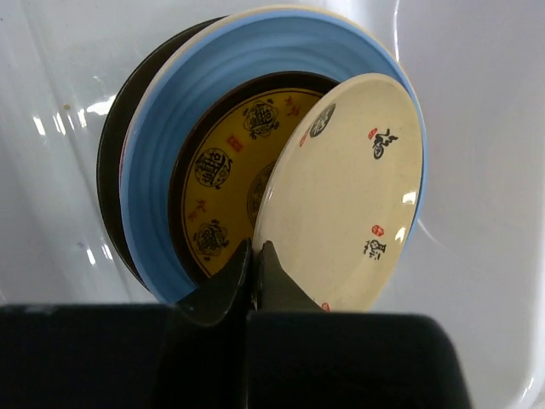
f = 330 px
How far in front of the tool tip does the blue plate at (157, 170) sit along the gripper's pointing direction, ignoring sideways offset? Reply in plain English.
Estimated 3.9 centimeters.
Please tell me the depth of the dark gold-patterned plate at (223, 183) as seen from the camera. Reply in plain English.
The dark gold-patterned plate at (223, 183) sits about 18.7 centimeters away.
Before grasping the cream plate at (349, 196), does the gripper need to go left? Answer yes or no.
no
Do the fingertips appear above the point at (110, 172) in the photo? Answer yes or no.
No.
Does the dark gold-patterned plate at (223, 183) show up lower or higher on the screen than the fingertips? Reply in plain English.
In the camera image, the dark gold-patterned plate at (223, 183) appears higher than the fingertips.
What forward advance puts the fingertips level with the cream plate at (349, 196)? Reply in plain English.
Looks like 5.2 centimeters.
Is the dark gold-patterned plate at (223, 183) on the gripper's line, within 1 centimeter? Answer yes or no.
no
